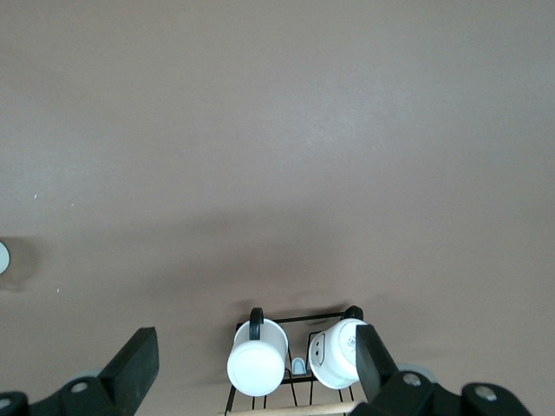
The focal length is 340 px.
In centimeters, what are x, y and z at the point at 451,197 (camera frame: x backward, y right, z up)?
(-60.3, 31.0, 2.2)

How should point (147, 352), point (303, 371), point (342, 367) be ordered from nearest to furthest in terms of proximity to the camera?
point (147, 352), point (342, 367), point (303, 371)

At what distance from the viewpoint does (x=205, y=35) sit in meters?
0.57

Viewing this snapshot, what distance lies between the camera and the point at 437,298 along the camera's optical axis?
2.073ft

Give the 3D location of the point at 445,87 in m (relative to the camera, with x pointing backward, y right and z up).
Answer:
(-0.575, 0.286, 0.210)

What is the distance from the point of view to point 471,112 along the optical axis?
580 millimetres

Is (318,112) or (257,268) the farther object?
(257,268)

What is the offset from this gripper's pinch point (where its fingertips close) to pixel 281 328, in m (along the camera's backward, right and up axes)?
(-0.421, 0.014, -0.149)

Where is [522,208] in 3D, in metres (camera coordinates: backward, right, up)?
(-0.602, 0.440, 0.002)

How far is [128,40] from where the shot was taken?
0.58 meters

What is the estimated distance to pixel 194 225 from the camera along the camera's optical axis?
0.62 m

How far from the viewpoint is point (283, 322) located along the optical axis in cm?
64.6

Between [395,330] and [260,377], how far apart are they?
0.29 metres

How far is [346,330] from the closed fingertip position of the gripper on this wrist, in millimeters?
364

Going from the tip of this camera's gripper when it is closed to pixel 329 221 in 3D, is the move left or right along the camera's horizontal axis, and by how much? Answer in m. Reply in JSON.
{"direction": "right", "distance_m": 0.101}

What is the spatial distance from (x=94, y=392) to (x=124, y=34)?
2.070ft

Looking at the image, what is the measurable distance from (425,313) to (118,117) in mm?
675

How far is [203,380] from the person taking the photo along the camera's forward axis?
66.8cm

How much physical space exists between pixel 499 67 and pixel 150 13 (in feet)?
1.98

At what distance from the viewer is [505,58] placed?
0.57 m

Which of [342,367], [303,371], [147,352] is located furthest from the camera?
[303,371]

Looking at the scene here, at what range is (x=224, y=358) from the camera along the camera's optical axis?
0.66m

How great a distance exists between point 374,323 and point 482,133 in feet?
1.31

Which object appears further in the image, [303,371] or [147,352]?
[303,371]

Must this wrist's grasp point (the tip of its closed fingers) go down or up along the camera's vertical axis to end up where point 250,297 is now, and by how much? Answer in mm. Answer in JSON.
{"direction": "down", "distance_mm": 109}

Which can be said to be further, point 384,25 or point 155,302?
point 155,302

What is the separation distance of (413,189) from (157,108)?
479 millimetres
